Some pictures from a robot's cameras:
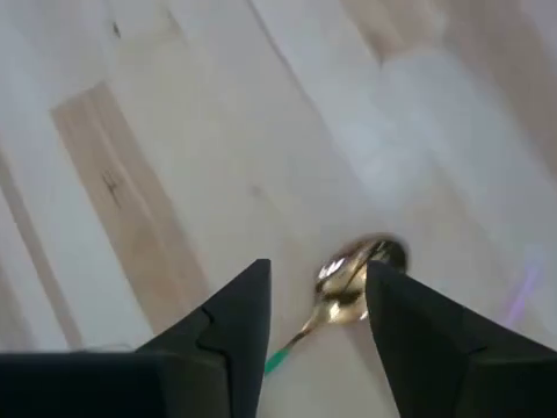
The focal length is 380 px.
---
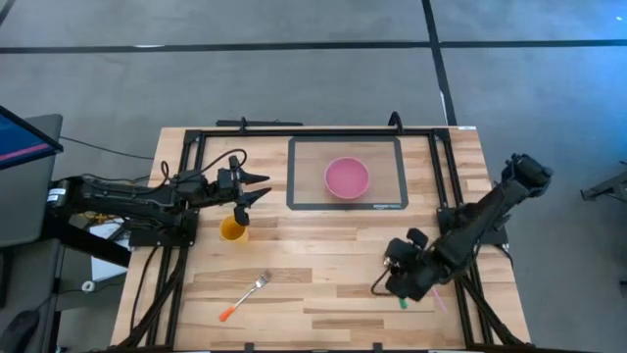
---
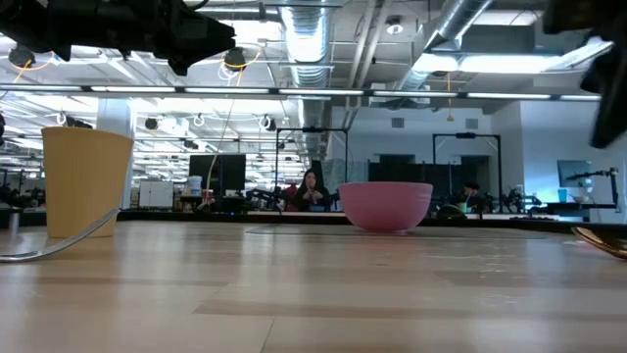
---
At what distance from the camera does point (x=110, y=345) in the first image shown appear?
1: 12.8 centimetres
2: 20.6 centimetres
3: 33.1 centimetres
2
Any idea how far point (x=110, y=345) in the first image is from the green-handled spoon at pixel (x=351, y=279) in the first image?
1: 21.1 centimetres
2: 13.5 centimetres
2
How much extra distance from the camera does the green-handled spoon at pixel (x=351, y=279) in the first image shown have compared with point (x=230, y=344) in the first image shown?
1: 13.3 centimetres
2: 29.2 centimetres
1
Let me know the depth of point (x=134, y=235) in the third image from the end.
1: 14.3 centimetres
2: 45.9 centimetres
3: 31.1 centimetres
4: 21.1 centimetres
4
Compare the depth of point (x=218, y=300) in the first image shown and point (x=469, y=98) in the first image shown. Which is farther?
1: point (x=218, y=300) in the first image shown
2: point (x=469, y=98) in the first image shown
2
